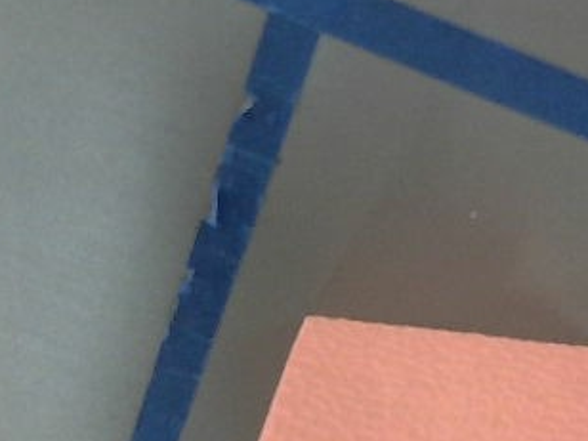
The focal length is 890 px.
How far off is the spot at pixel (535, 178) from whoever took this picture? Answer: 0.160 m
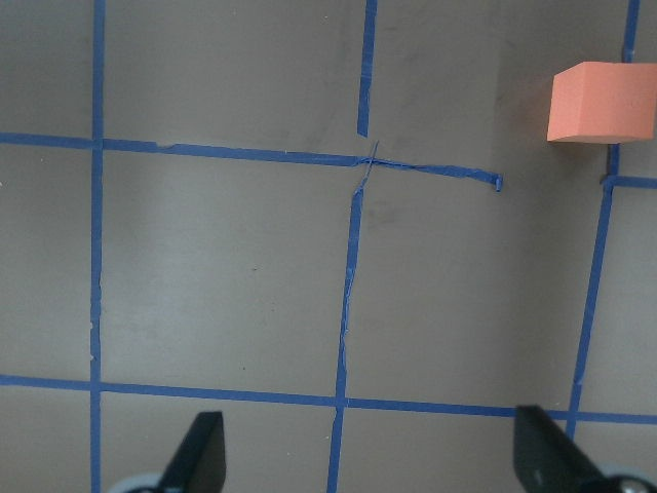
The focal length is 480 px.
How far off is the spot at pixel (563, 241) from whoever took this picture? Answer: 0.456 m
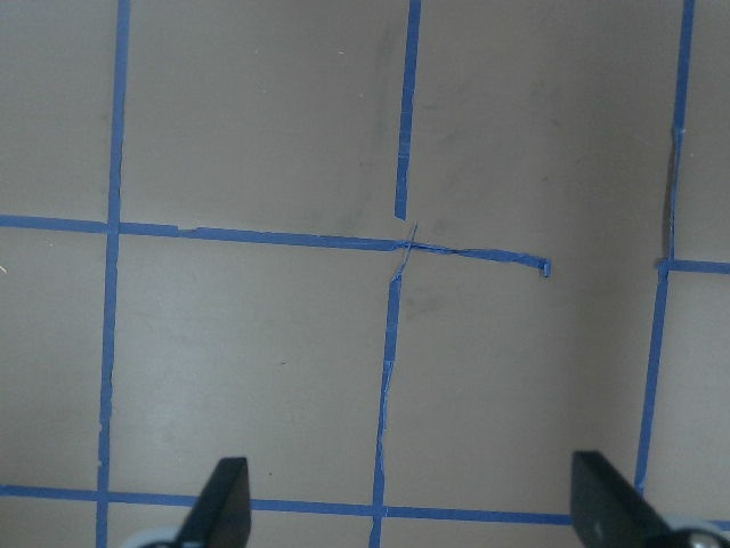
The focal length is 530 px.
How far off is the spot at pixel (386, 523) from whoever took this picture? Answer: 0.476 m
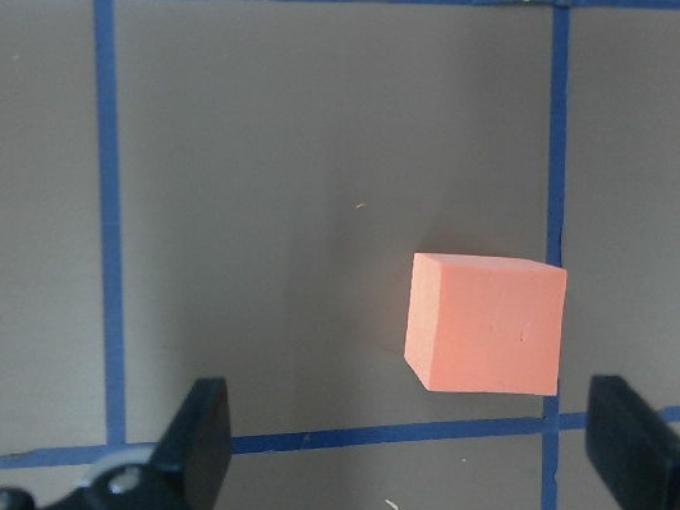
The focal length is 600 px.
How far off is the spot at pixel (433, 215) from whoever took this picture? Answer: 0.325 m
